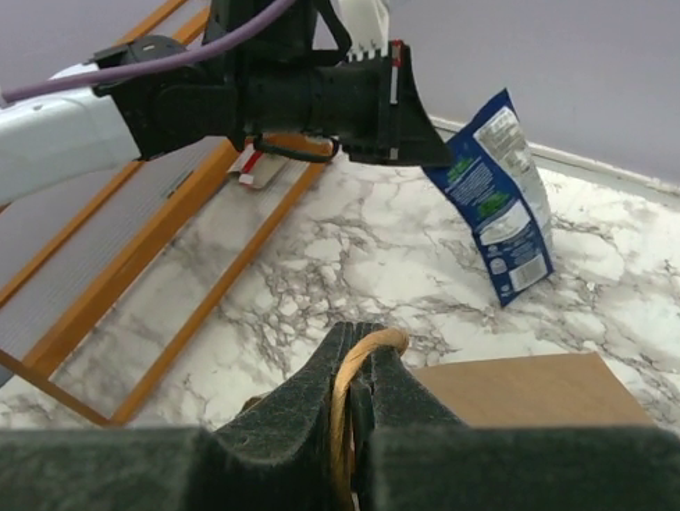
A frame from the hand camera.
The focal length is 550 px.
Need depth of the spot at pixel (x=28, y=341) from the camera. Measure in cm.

approximately 55.5 cm

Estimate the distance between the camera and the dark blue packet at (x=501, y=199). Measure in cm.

approximately 54.1 cm

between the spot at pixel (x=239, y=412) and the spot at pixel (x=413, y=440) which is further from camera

the spot at pixel (x=239, y=412)

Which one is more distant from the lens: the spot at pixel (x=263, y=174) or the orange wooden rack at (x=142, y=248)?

the spot at pixel (x=263, y=174)

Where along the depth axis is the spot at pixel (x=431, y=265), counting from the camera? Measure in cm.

approximately 66.0 cm

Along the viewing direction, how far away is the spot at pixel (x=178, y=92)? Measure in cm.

approximately 36.9 cm

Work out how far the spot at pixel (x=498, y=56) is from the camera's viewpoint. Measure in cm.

approximately 68.4 cm

